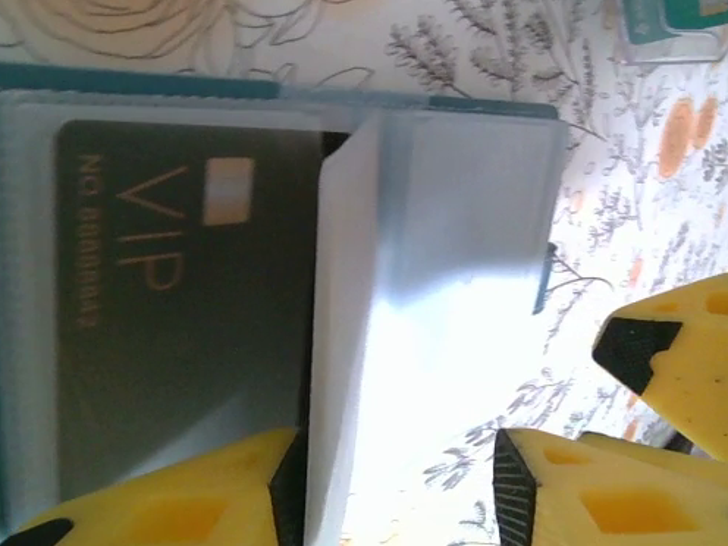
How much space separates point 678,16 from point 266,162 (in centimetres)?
16.1

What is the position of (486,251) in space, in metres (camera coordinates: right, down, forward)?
(0.032, -0.006, 0.146)

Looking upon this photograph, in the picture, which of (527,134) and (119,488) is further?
(527,134)

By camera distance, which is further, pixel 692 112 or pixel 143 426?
pixel 692 112

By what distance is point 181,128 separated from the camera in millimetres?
82

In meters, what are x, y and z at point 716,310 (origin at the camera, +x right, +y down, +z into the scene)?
(0.086, 0.009, 0.134)

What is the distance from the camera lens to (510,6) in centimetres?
14.5

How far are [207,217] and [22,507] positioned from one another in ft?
0.166

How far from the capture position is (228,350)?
10.1 cm

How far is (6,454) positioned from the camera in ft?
0.278

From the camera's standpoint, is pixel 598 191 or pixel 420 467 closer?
pixel 420 467

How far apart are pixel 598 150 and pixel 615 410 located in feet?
0.600

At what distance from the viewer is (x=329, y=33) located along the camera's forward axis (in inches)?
4.30

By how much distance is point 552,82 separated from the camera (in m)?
0.170

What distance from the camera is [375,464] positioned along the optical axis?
0.166 meters

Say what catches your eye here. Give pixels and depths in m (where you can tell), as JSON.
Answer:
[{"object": "black VIP card", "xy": [185, 317], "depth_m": 0.093}, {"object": "raised clear leaf", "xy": [426, 333]}]

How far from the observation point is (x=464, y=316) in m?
0.154

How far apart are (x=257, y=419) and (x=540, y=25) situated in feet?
0.424
